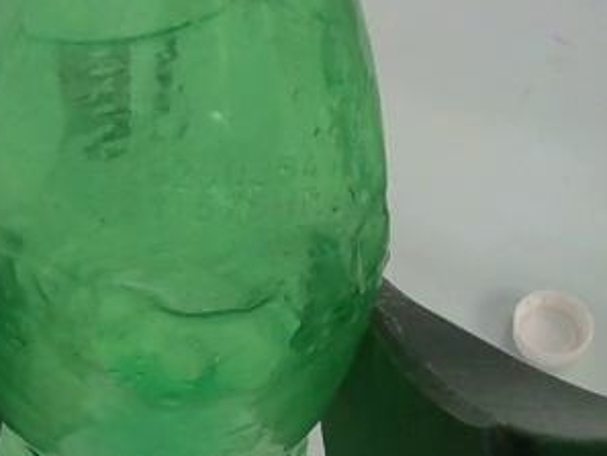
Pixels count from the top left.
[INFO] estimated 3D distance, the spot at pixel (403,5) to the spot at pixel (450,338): 41.9cm
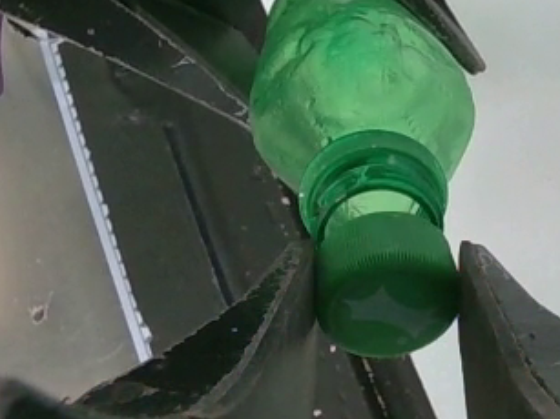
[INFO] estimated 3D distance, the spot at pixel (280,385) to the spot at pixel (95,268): 43.1cm
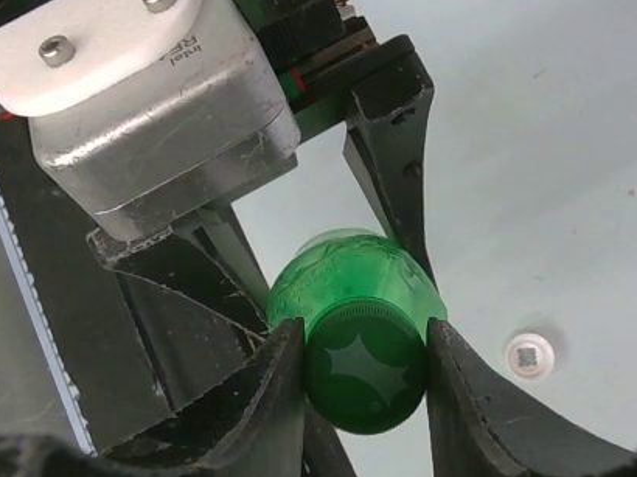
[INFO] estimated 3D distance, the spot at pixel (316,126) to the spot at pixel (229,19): 8.4cm
